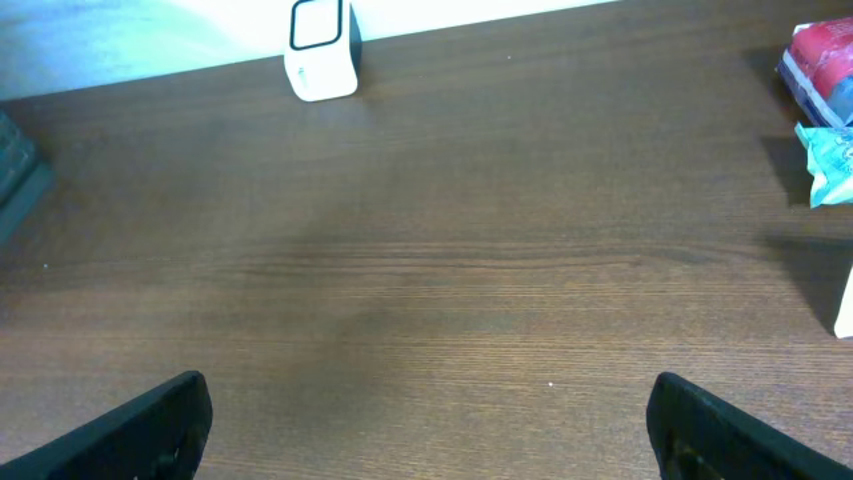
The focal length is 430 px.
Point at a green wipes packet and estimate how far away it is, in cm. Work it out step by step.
Location: (828, 142)
Endpoints: (824, 128), (824, 204)
Size in the image = 204 - 128 = 76 px
Real size ~ 6.2 cm
Depth = focal length * real size / size in the image = 430 * 6.2 / 76 = 35.1 cm
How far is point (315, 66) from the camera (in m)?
0.562
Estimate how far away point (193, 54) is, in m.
0.714
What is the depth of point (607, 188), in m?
0.411
